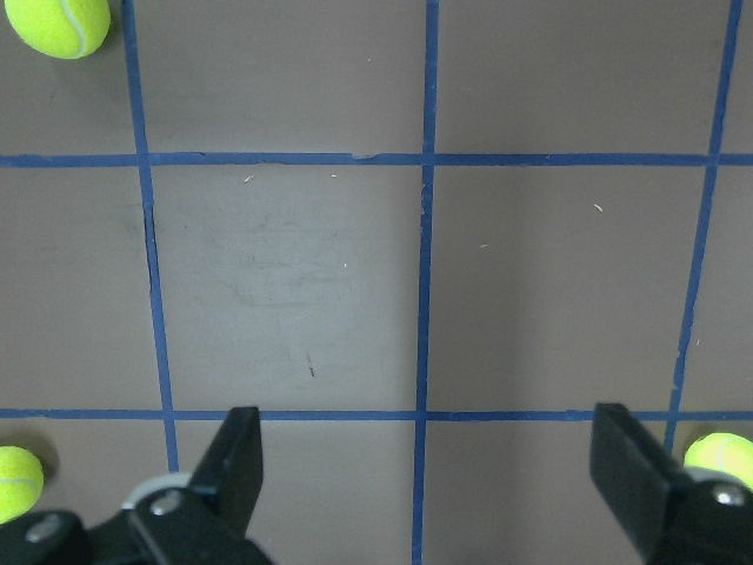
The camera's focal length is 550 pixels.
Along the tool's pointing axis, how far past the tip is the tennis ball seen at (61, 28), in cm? About 26.1 cm.
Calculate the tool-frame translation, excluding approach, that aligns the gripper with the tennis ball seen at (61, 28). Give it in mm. Left 246 mm, up 165 mm.
